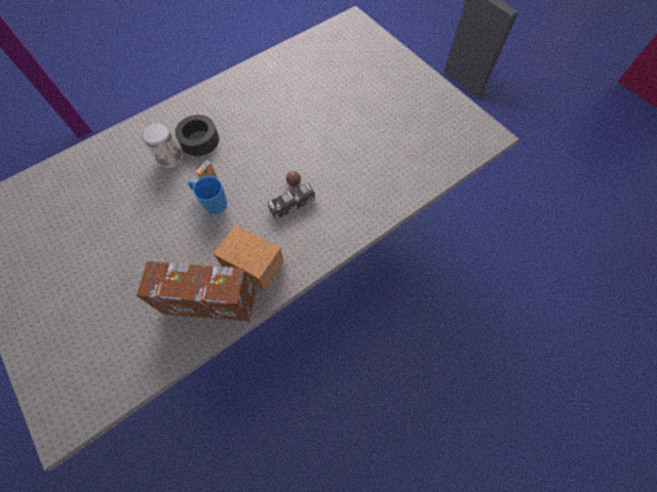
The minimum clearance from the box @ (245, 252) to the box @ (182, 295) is 10 millimetres.
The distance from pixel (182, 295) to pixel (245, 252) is 177 millimetres.
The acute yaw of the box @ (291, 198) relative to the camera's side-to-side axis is 30°.
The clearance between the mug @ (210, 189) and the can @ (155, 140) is 111 millimetres.
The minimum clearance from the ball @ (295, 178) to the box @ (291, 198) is 20 millimetres.
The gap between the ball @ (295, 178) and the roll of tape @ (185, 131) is 246 millimetres.
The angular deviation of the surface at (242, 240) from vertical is 90°.
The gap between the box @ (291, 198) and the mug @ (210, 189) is 112 millimetres.
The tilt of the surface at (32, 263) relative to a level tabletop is 0°.
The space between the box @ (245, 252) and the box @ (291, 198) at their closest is 90 millimetres.
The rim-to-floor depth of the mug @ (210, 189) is 78 millimetres.
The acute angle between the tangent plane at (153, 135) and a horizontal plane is 0°.
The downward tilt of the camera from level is 65°.
